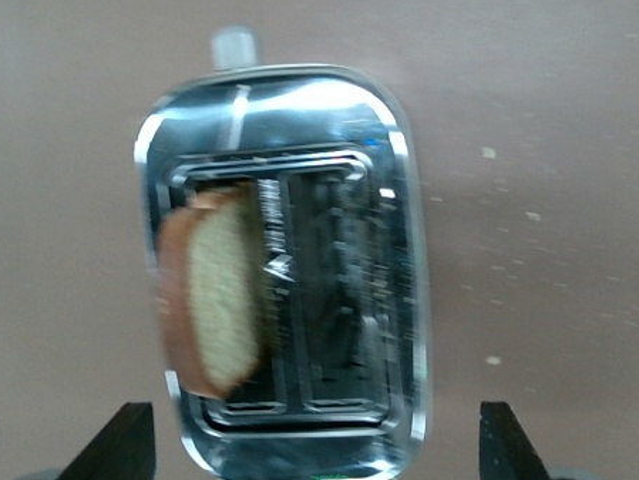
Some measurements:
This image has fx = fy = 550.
Prompt: Where does the bread slice near (211, 298) sit, left or right, with respect to the gripper?
Response: left

Prompt: How far should the end effector advance along its axis to be level with the bread slice near (211, 298)?
Response: 11.7 cm

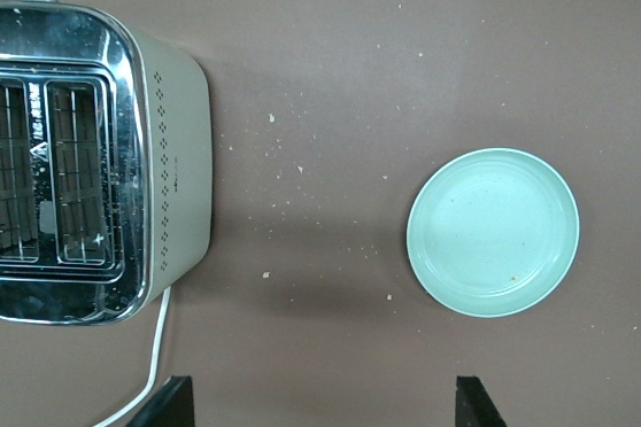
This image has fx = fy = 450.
Prompt: Where does the plate near (494, 220) sit, left or right, with respect to the gripper?
Response: right

Prompt: How far should the end effector advance along its axis to be level with the plate near (494, 220)?
Response: 36.3 cm

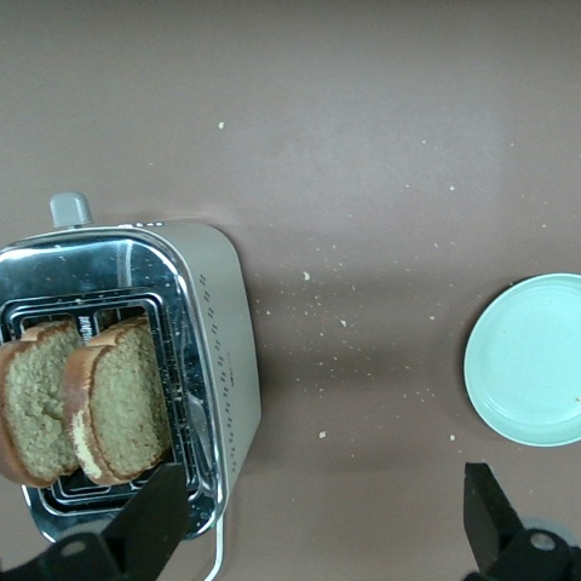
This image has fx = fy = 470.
Prompt: Where does the toast slice near (29, 447) sit, left or right, with respect to the gripper?
Response: left

Prompt: How far should the end effector advance along its axis to be level with the crumb-dotted blue plate near (553, 350)?
Response: 36.3 cm

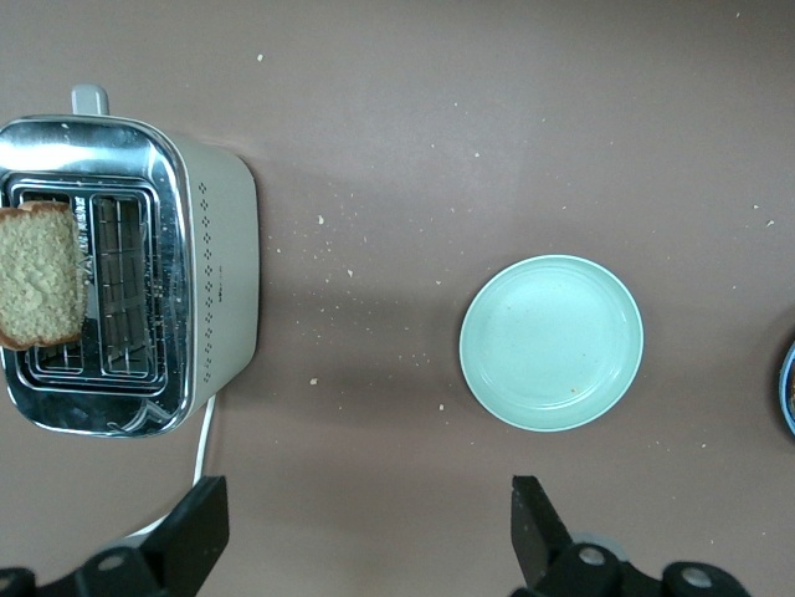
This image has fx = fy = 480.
Prompt: Where does the bread slice near (42, 289) sit, left or right, with respect to the gripper?
Response: left

Prompt: How far should the end effector advance along its axis to be level with the bread slice near (42, 289)?
Response: 19.2 cm

